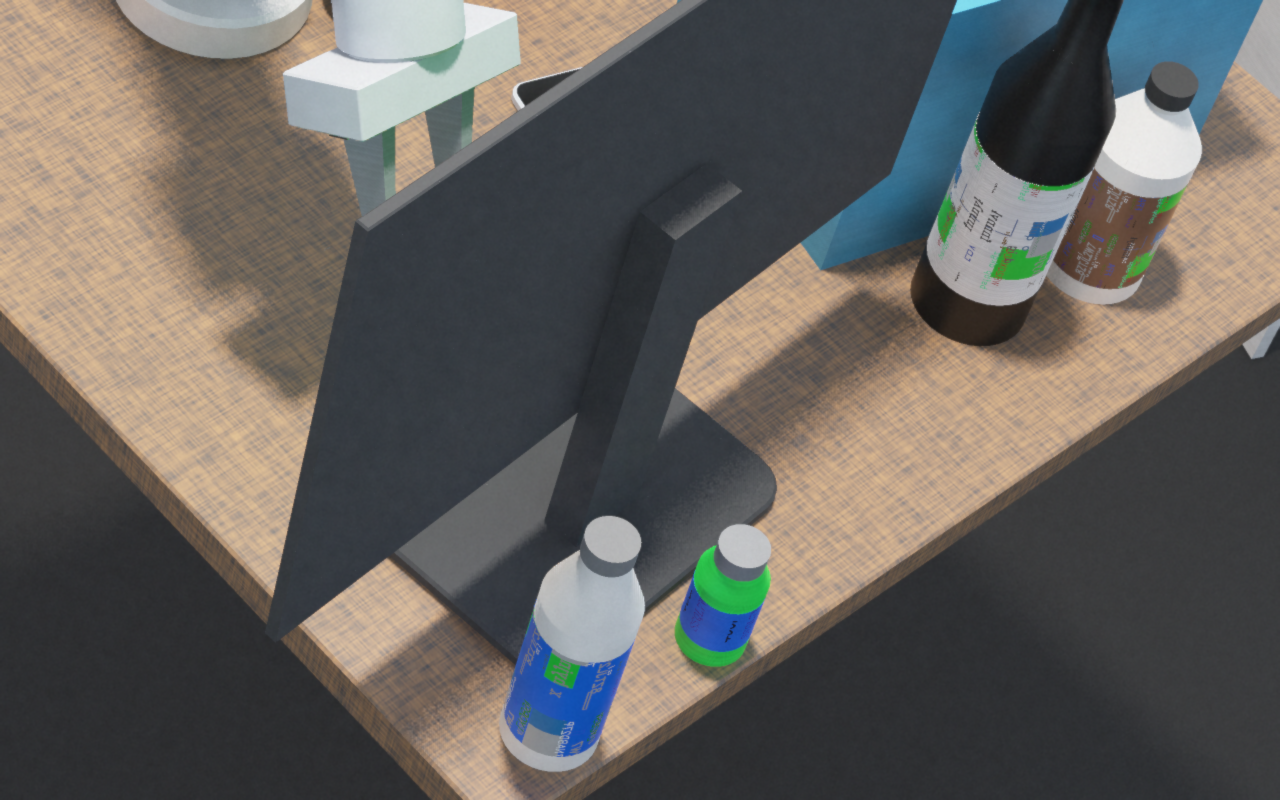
(1) Where along the depth axis is the surface at column 136, row 19, counting from the camera? [cm] No need to be exact.
Solution: 225 centimetres.
(2) Where along the depth axis is the surface at column 601, row 320, counting from the camera? [cm] No need to be exact.
Solution: 193 centimetres.
(3) Where along the depth axis is the monitor at column 586, row 306, counting from the camera? [cm] No need to be exact.
Solution: 190 centimetres.
(4) Where along the depth axis is the bottle at column 725, row 597, counting from the camera? [cm] No need to be exact.
Solution: 199 centimetres.
(5) Where along the depth axis is the surface at column 1249, row 551, counting from the camera? [cm] No need to be exact.
Solution: 338 centimetres.
(6) Where along the depth axis is the surface at column 1087, row 241, counting from the camera? [cm] No need to be exact.
Solution: 225 centimetres.
(7) Okay, the surface at column 1221, row 29 versus the surface at column 433, row 494: which one's closer to the camera?
Solution: The surface at column 433, row 494.
